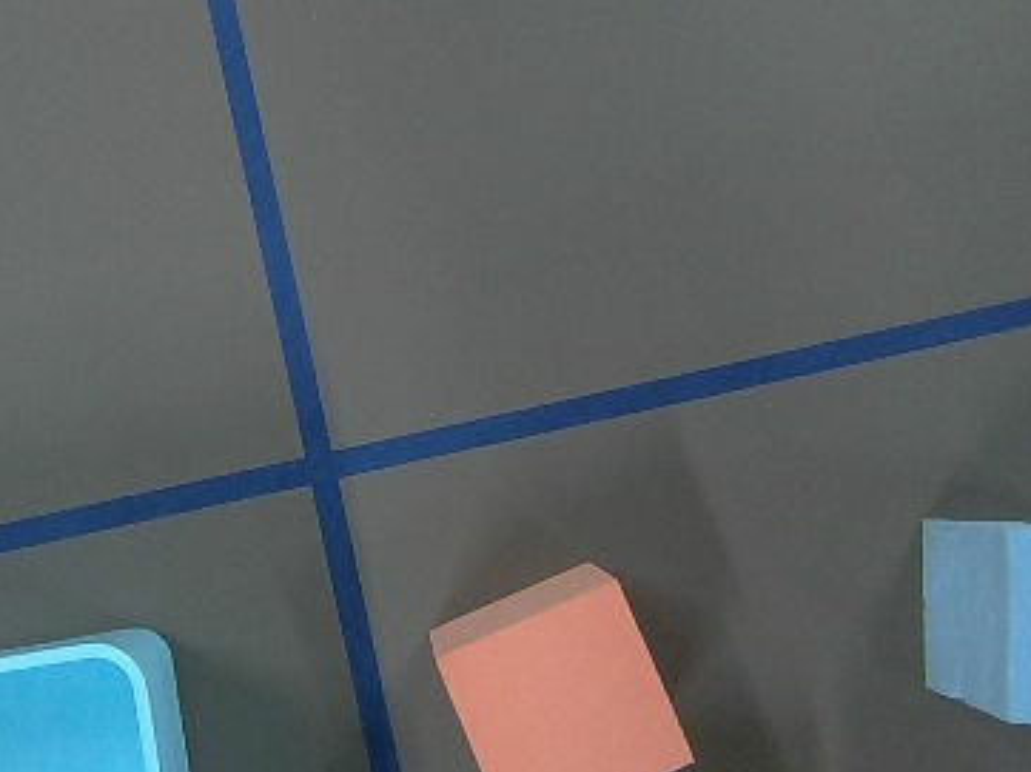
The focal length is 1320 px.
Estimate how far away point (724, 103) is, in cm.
48.8
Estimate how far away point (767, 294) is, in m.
0.481
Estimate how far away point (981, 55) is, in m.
0.489
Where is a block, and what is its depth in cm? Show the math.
Position in the image: (548, 670)
Opposite edges: (468, 737), (652, 658)
Size in the image = √((652 − 468)² + (737 − 658)²) = 200 px
Physical size ≈ 6.2 cm
Distance from the camera = focal length × physical size ÷ size in the image = 1320 × 6.2 ÷ 200 = 40.9 cm
